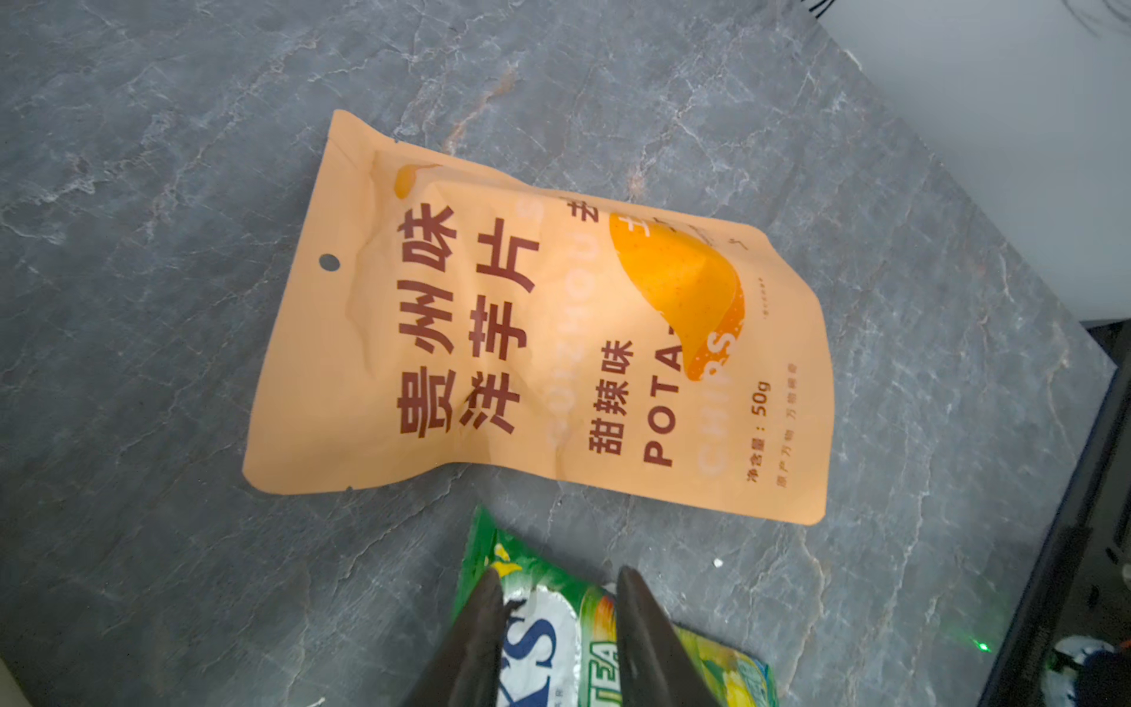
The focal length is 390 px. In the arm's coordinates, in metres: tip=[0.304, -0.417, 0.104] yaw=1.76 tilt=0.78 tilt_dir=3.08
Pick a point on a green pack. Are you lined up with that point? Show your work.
Green pack: pixel (559, 644)
Going straight down, the gripper lands at: (512, 540)
Gap right in the picture ≈ 0.015 m
Gap up in the picture ≈ -0.030 m
Picture right, in the arm's axes = (cos(yaw), sin(yaw)) = (cos(1.76), sin(1.76)) = (-0.188, 0.982)
Picture up, in the arm's axes = (-sin(yaw), cos(yaw)) = (-0.982, -0.188)
Move = gap right * picture right + gap up * picture up = 0.015 * (-0.188, 0.982) + (-0.030) * (-0.982, -0.188) = (0.027, 0.020) m
Target = tip + move = (0.304, -0.417) + (0.027, 0.020) = (0.331, -0.397) m
Length of the move = sqrt(0.027^2 + 0.020^2) = 0.034 m
Lined up (within 0.02 m)? 0.034 >= 0.02, so no
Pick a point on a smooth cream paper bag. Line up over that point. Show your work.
Smooth cream paper bag: pixel (559, 334)
Going straight down, the gripper lands at: (512, 540)
Gap right in the picture ≈ 0.016 m
Gap up in the picture ≈ 0.083 m
Picture right, in the arm's axes = (cos(yaw), sin(yaw)) = (cos(1.76), sin(1.76)) = (-0.188, 0.982)
Picture up, in the arm's axes = (-sin(yaw), cos(yaw)) = (-0.982, -0.188)
Move = gap right * picture right + gap up * picture up = 0.016 * (-0.188, 0.982) + 0.083 * (-0.982, -0.188) = (-0.085, 0.000) m
Target = tip + move = (0.304, -0.417) + (-0.085, 0.000) = (0.219, -0.417) m
Length of the move = sqrt((-0.085)^2 + 0.000^2) = 0.085 m
Lined up already (within 0.02 m)? 0.085 >= 0.02, so no
